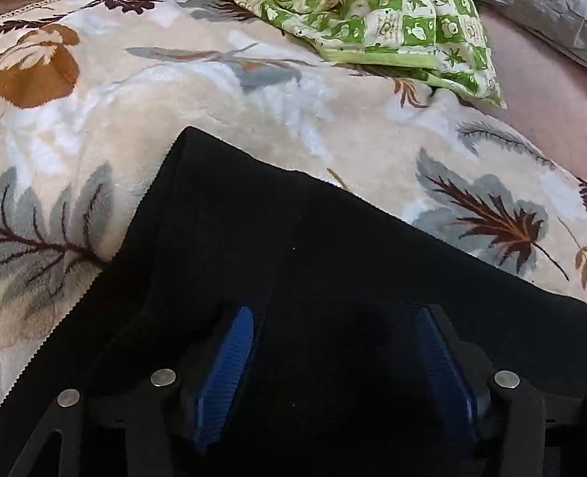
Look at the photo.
**What's the range from the camera to the surface at (359, 381)? Answer in inches. Digits only.**
4.7

**Is distance camera to the surface at (399, 353) smaller than 7.4 in?**
yes

**Which is more close to camera, the surface at (81, 365) or the surface at (336, 402)?**
surface at (81, 365)

**Any idea how far the surface at (359, 381) is from the surface at (106, 124)? Answer in inches. Digits only.**
5.5

**Say whether the surface at (335, 35) is located less than 7.2 in from the camera that shot this.**
no

**Has the surface at (408, 53) got more than 6 in of space between it and the camera?**
yes

**What's the length of the vector from the surface at (335, 35) to the surface at (81, 365)? Answer in inches. Digits only.**
13.5

**distance camera the surface at (106, 124)
Answer in inches. Digits only.**
4.7

